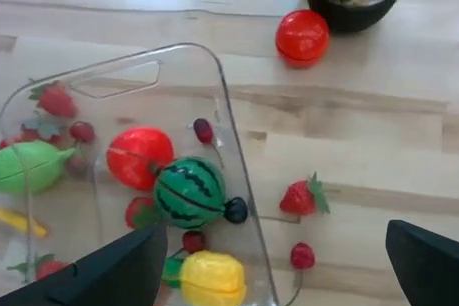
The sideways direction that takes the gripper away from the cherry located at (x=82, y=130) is right.
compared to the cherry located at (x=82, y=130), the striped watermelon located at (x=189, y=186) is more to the right in this shot.
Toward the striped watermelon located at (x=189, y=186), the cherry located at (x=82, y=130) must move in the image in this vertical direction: down.
